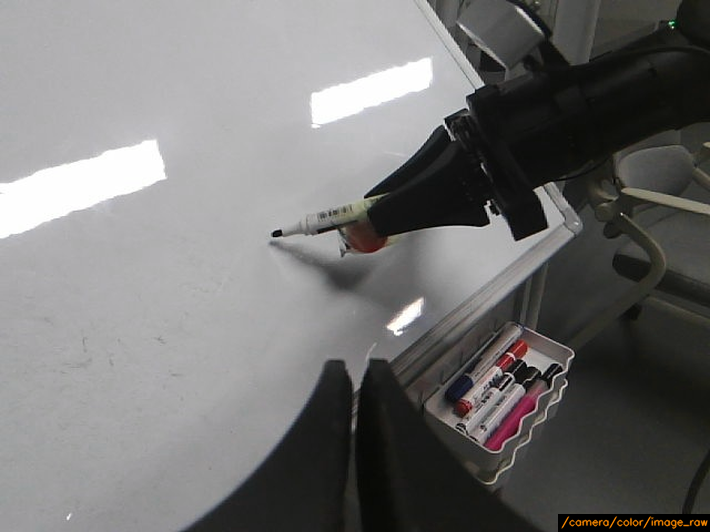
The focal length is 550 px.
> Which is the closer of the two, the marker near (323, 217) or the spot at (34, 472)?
the spot at (34, 472)
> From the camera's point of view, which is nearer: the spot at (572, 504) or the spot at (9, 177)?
the spot at (9, 177)
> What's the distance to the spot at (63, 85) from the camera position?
approx. 12.8 inches
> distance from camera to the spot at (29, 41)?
approx. 12.8 inches
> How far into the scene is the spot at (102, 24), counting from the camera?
approx. 14.1 inches
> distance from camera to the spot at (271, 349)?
approx. 12.9 inches
